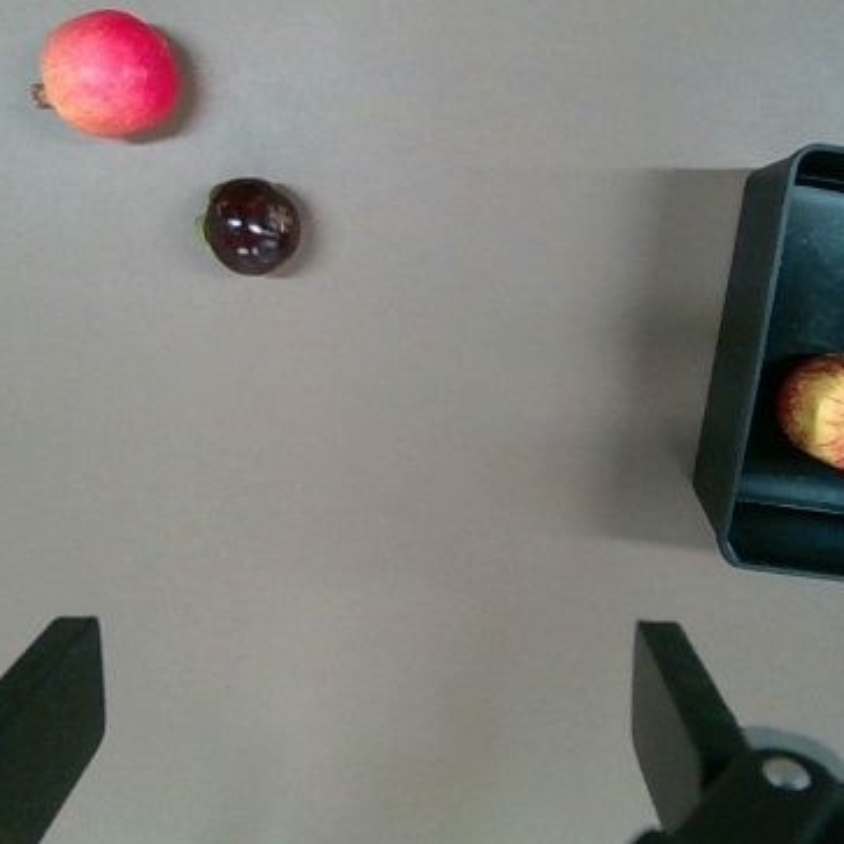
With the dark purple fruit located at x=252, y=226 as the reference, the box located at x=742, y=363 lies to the right in the picture.
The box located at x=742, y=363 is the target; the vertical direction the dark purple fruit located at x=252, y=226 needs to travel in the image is down.
